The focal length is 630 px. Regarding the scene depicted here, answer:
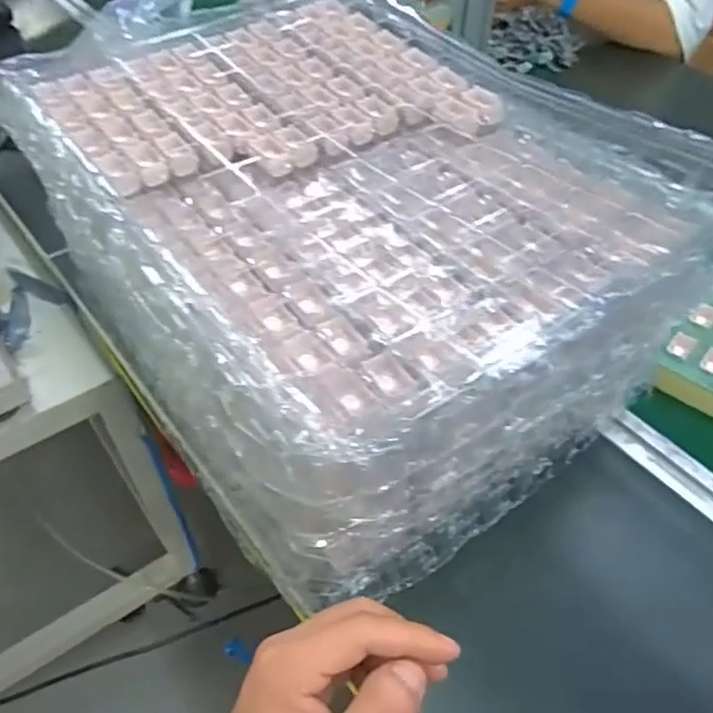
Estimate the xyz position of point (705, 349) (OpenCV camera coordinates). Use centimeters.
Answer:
(33.6, -0.4, 62.1)

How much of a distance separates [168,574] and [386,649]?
94.3 cm

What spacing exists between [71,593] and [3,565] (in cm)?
13.5

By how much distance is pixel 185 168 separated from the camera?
19.05 inches

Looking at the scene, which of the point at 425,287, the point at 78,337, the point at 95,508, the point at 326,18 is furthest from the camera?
the point at 95,508

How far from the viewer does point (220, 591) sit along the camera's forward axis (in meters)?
1.178

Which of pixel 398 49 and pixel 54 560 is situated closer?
pixel 398 49

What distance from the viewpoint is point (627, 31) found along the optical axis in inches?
44.95

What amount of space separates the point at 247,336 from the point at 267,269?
6.9 centimetres

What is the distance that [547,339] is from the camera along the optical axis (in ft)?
1.182

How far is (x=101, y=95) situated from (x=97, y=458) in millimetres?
723

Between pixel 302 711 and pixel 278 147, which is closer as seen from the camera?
pixel 302 711

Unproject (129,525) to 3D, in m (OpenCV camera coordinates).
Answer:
(-0.435, 0.326, 1.173)

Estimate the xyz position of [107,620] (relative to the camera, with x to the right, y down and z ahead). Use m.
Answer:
(-0.435, 0.460, 1.051)

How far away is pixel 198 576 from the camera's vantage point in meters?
1.173

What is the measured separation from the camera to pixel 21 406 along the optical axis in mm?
673

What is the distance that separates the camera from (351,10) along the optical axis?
2.112ft

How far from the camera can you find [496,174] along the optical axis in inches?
19.36

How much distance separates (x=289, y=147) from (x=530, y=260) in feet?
0.666

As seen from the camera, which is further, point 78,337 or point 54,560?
point 54,560

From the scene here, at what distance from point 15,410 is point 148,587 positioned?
554 millimetres

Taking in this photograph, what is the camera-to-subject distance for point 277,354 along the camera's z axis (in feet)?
1.232

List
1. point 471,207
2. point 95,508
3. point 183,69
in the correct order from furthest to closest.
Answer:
point 95,508, point 183,69, point 471,207
